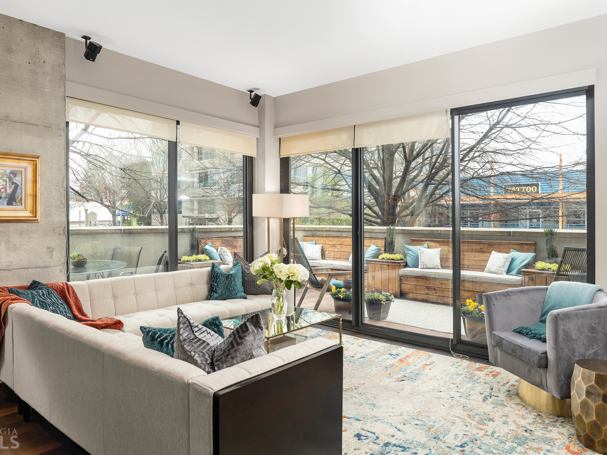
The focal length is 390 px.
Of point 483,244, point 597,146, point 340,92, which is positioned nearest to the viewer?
point 597,146

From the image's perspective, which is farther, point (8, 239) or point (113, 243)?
point (113, 243)

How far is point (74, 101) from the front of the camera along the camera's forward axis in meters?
3.48

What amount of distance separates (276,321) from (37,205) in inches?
85.8

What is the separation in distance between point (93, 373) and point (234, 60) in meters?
3.16

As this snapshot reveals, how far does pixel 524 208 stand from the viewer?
3.46m

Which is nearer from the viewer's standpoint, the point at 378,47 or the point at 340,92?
the point at 378,47

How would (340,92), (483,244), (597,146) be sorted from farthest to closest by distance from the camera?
(340,92) > (483,244) > (597,146)

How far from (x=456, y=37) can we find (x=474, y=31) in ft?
0.48

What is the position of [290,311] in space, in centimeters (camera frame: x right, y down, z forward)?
(-11, 69, 321)

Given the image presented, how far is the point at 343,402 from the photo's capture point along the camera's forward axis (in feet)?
8.50

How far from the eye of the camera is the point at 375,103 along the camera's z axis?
4.19m

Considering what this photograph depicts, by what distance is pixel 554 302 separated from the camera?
296 cm

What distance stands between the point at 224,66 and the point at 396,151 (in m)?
2.00

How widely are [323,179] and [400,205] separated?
1051mm

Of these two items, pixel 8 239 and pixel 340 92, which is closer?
pixel 8 239

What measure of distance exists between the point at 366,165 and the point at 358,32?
1507 millimetres

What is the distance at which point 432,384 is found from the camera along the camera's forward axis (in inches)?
116

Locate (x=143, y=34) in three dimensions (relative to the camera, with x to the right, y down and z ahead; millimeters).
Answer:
(-1347, -1629, 3307)

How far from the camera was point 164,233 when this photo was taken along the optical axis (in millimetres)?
4185

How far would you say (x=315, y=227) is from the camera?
4.83 meters

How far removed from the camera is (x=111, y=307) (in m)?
3.39

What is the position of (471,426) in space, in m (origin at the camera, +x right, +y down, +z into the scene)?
(1.00, 1.18, 2.35)
